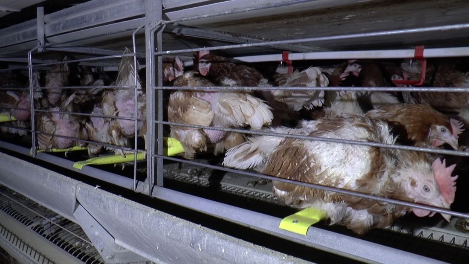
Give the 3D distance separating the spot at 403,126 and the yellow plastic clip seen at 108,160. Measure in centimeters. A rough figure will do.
Looks like 63 centimeters.
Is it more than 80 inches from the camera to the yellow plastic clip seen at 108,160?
nope
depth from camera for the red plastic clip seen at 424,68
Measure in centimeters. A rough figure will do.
Its depth is about 99 centimeters.
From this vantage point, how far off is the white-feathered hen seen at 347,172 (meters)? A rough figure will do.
Its depth is about 0.68 meters.
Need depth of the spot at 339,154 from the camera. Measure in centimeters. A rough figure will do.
I'd say 69 centimeters.
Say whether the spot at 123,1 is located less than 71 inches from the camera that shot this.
yep
